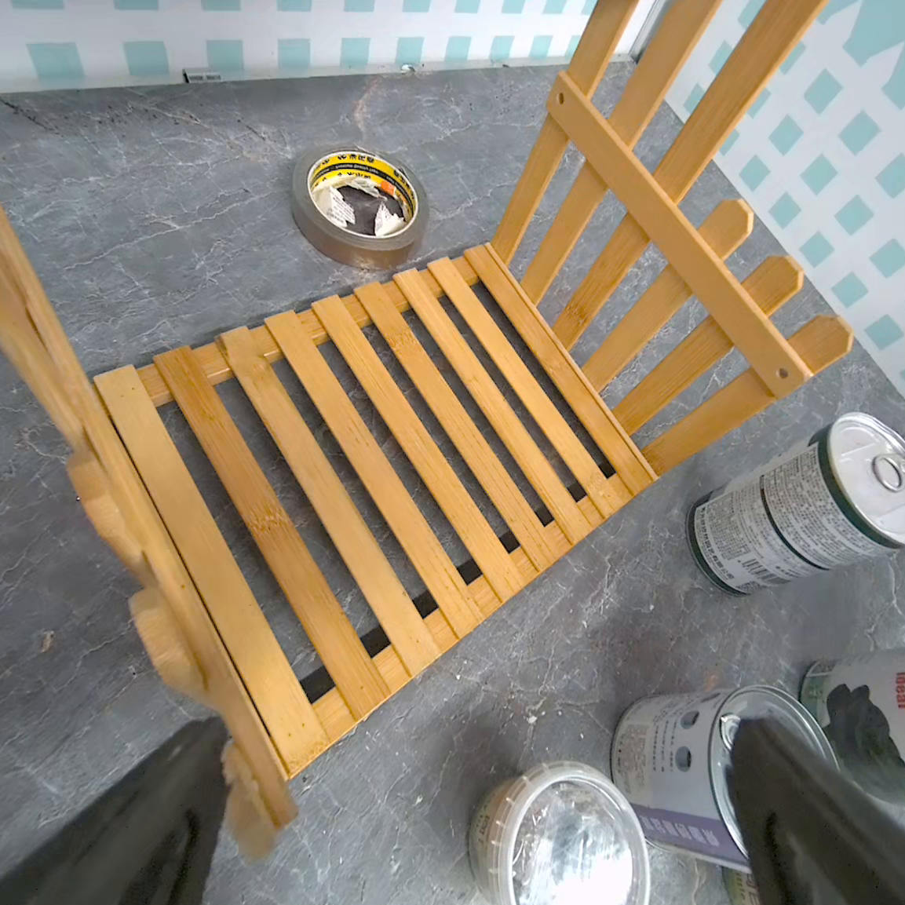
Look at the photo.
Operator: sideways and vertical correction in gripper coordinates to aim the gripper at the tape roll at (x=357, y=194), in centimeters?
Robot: 8.7cm to the left, 7.4cm up.
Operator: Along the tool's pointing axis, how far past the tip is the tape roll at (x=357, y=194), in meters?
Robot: 0.380m.
